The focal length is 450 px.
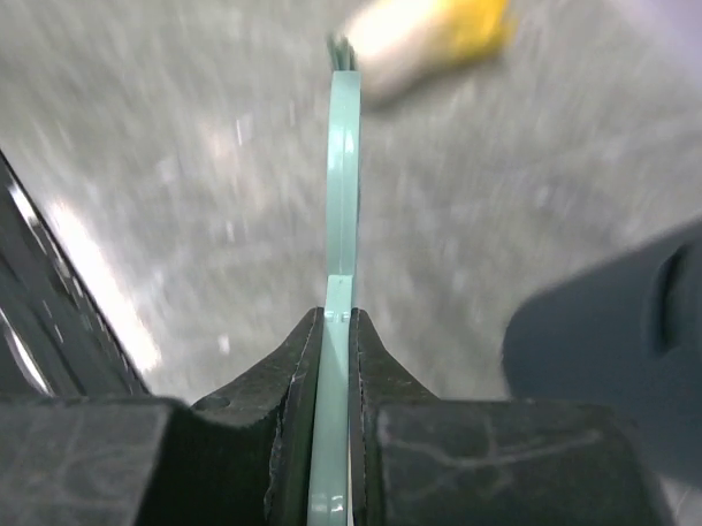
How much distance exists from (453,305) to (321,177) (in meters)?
0.19

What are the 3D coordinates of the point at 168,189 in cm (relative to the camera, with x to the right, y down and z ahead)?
(-17.8, -7.2, 44.1)

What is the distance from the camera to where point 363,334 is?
11.5 centimetres

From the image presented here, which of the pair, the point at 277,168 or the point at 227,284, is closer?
the point at 227,284

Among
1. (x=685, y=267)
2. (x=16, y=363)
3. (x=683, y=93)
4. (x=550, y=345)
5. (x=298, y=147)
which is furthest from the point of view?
(x=683, y=93)

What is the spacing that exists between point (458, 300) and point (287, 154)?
0.23m

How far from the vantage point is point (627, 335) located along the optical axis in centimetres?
26.8

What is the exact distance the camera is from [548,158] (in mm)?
508

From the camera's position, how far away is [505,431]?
3.1cm

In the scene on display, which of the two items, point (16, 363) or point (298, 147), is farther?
point (298, 147)

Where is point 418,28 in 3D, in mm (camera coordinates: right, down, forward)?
(65, -227, 435)

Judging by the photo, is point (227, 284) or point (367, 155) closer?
point (227, 284)

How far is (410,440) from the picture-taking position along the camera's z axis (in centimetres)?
3.1

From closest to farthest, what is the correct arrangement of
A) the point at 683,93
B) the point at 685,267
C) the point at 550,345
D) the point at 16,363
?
the point at 685,267
the point at 550,345
the point at 16,363
the point at 683,93

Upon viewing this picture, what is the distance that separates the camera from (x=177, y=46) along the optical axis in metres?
0.48

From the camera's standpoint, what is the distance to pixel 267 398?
0.08m

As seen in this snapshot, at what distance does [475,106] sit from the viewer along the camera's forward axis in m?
0.51

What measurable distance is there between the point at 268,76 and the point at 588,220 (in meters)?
0.38

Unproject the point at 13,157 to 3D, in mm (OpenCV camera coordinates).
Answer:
(-321, -101, 428)

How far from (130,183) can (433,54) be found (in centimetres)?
33.0

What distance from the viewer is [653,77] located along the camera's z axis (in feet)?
1.83

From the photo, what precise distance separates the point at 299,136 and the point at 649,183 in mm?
406

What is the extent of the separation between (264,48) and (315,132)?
114 mm
